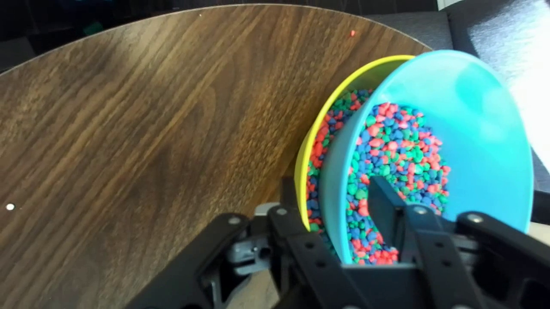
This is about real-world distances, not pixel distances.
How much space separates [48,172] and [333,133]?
178mm

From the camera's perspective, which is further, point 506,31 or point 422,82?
point 506,31

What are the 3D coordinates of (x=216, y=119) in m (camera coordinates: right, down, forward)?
(-0.044, -0.027, 0.226)

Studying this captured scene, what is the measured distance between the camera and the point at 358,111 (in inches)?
7.14

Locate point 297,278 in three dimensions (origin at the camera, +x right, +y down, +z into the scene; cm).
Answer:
(0.6, 3.5, 9.1)

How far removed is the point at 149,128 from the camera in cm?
20.8

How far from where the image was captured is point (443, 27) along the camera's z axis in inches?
50.08

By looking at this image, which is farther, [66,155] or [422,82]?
[422,82]

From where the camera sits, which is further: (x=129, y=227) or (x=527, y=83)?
(x=527, y=83)

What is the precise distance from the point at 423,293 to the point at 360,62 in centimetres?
22.9

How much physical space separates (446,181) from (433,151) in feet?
0.10

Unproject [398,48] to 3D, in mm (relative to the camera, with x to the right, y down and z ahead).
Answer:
(114, -101, 295)

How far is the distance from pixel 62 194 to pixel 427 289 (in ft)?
0.66

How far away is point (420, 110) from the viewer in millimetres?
244

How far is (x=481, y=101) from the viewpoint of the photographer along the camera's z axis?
223 mm

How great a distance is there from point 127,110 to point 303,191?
0.12 meters

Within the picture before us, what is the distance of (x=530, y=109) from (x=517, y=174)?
41.94 inches

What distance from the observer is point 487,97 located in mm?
219

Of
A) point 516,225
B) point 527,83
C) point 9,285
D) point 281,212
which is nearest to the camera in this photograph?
point 281,212

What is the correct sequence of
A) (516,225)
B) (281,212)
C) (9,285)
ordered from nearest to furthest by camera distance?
(281,212) → (9,285) → (516,225)

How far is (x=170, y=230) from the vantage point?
21.7 centimetres

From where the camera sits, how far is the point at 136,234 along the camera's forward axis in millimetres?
208

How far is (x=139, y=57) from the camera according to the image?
20.3 cm
